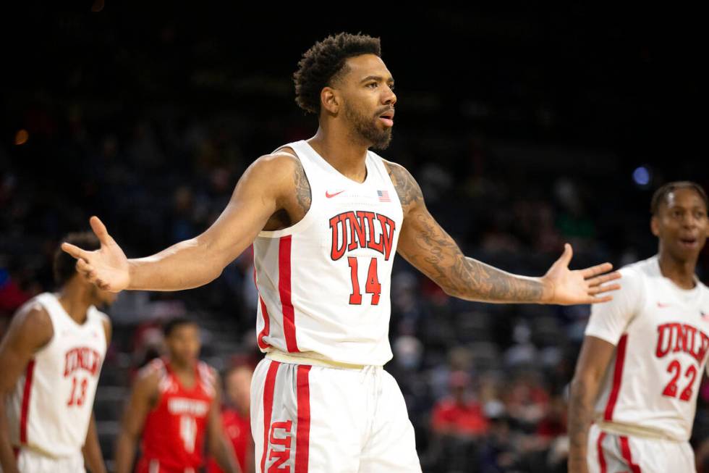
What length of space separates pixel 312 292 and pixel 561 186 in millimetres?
28601

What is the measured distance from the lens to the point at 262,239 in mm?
7609

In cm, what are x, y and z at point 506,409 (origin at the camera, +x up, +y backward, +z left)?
(-206, -2244, -181)

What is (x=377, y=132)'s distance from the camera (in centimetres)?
781

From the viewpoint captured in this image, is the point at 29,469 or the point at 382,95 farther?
the point at 29,469

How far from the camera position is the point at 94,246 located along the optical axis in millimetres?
11797

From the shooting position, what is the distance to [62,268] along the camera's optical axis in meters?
11.5

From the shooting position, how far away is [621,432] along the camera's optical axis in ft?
32.6

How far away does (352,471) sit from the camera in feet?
23.3

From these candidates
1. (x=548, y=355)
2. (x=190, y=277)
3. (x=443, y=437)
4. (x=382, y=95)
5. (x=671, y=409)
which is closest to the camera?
(x=190, y=277)

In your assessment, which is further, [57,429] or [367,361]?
[57,429]

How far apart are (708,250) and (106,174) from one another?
34.2 ft

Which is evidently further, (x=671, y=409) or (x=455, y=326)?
(x=455, y=326)

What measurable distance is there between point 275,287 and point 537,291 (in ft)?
5.06

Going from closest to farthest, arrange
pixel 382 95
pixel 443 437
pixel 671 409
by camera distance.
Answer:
pixel 382 95 < pixel 671 409 < pixel 443 437

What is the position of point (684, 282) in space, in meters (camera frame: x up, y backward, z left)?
(-0.25, -10.43, -1.83)

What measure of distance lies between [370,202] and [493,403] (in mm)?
14603

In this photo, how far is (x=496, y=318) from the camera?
90.4 ft

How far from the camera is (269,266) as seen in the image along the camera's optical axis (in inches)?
295

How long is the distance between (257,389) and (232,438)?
10139 mm

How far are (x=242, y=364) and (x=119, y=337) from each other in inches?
99.2

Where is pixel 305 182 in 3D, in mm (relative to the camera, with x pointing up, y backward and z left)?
(216, -7492, 195)

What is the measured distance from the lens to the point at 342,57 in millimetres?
7969
